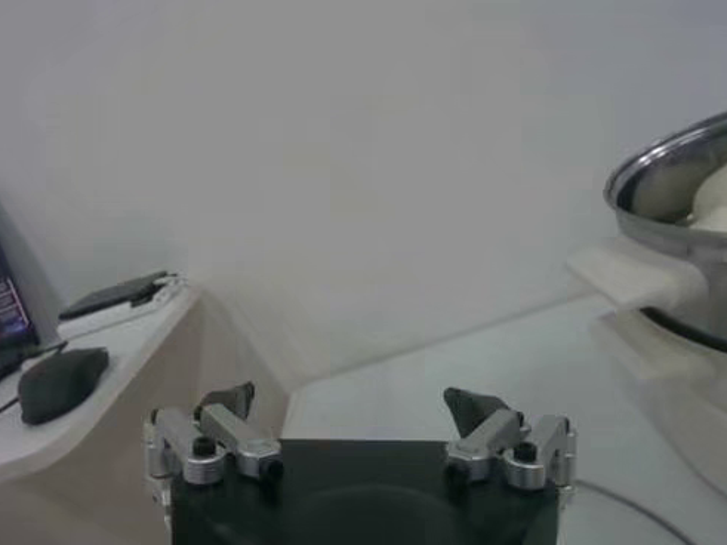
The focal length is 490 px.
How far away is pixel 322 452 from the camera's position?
0.532ft

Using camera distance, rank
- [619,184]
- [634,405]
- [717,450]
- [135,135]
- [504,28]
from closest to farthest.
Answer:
[717,450], [619,184], [634,405], [504,28], [135,135]

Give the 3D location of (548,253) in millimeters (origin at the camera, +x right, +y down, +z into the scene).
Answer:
(239, -24, 648)

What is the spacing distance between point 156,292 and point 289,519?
550 millimetres

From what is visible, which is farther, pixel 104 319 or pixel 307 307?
pixel 307 307

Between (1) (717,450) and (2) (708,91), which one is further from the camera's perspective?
(2) (708,91)

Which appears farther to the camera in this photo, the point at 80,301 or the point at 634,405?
the point at 80,301

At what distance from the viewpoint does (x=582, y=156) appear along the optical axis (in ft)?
2.00

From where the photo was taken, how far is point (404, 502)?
0.14 meters

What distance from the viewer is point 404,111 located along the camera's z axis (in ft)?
1.97

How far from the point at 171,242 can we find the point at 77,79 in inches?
9.33

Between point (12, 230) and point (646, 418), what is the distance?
81.4cm

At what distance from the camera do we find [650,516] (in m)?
0.37

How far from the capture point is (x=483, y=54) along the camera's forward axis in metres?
0.57

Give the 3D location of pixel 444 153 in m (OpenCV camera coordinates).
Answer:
(0.100, -0.148, 0.614)

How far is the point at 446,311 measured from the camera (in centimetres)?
67.9

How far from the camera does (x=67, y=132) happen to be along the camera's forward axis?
622mm

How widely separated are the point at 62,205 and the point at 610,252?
0.67 m

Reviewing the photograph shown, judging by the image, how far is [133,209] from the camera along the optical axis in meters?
0.65

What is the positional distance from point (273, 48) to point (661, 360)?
0.51 meters

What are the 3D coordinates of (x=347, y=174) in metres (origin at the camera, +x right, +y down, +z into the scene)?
(-0.022, -0.126, 0.626)

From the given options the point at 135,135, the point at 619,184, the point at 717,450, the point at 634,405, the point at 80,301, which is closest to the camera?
the point at 717,450

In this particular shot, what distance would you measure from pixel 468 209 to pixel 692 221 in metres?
0.26
